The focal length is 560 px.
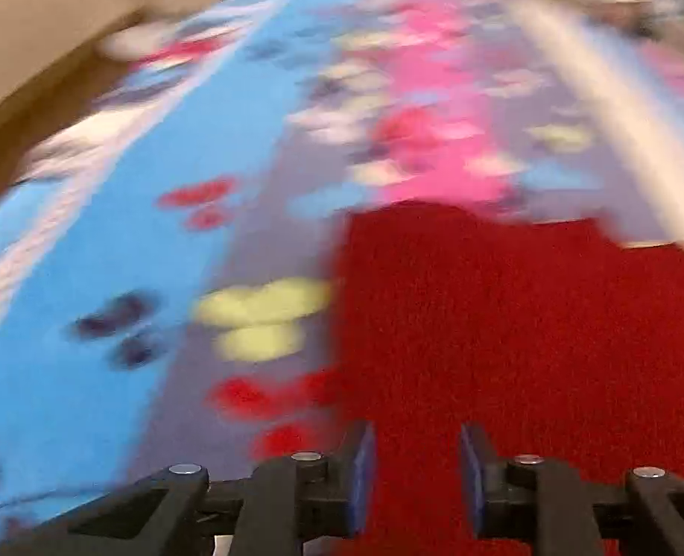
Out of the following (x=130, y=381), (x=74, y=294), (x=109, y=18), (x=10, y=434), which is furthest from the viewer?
(x=109, y=18)

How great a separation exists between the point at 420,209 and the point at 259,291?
143mm

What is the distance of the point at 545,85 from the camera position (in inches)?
31.54

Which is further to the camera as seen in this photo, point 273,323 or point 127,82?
point 127,82

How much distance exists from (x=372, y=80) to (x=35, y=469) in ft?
1.867

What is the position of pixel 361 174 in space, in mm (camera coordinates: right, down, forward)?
(15, -87, 464)

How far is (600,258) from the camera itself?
1.328ft

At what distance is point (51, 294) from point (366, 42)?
62.4cm

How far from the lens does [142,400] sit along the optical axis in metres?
0.254

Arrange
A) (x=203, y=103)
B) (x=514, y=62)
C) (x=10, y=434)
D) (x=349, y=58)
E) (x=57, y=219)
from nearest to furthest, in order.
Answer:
(x=10, y=434) < (x=57, y=219) < (x=203, y=103) < (x=349, y=58) < (x=514, y=62)

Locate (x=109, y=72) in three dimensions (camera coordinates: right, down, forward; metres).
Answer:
(-0.812, -0.697, 1.698)

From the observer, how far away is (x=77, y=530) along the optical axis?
0.230ft

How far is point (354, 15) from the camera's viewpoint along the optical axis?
0.874 meters

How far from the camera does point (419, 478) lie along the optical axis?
0.802 ft

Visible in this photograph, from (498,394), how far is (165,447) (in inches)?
6.87

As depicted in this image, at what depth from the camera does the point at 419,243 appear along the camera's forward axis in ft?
1.219

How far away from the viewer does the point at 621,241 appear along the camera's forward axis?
0.429 metres

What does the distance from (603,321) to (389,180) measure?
21.3 cm

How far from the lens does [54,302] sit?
289mm

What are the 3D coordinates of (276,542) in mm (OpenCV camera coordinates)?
(-10, 37, 72)

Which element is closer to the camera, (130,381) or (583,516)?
(583,516)

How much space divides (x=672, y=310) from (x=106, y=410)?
389 mm

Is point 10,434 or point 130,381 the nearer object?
point 10,434
